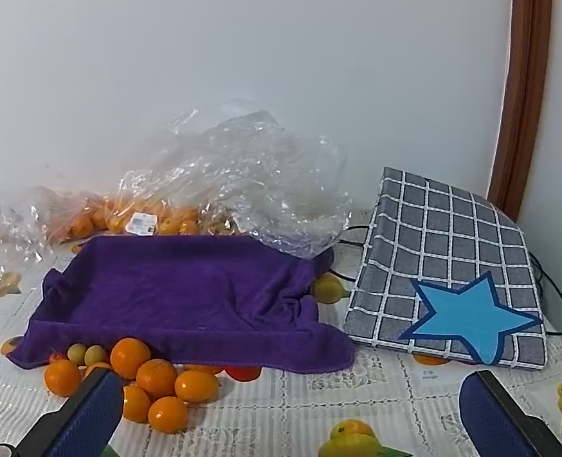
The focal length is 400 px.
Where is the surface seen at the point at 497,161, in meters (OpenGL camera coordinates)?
(0.409, 0.133, -0.670)

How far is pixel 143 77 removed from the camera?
0.62 m

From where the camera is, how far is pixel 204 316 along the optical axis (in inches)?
17.98

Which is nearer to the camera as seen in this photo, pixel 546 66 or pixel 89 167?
pixel 546 66

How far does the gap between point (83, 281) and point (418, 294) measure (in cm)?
44.9

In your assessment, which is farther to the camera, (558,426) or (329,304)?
(329,304)

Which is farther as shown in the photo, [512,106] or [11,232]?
[512,106]

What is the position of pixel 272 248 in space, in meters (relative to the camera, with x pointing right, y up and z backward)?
(-0.012, -0.027, -0.544)

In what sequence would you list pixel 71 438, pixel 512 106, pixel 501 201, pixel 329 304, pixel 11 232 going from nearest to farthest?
pixel 71 438 → pixel 329 304 → pixel 11 232 → pixel 512 106 → pixel 501 201

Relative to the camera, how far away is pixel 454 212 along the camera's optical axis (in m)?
0.56

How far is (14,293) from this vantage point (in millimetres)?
497

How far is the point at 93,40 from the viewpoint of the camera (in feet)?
1.90

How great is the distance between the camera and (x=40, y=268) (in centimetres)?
55.4

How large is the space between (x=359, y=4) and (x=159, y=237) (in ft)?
1.58

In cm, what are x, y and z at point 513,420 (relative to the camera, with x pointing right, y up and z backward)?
(5.4, -4.4, -7.3)

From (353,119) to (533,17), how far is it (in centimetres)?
37.9

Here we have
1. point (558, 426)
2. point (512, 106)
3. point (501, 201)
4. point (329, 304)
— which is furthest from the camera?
point (501, 201)

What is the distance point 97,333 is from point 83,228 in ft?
1.03

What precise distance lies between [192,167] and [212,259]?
0.19m

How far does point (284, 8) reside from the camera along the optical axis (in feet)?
1.85

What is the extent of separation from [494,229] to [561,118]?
22.8 cm

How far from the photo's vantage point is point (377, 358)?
39.2 centimetres

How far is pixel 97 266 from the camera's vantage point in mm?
542
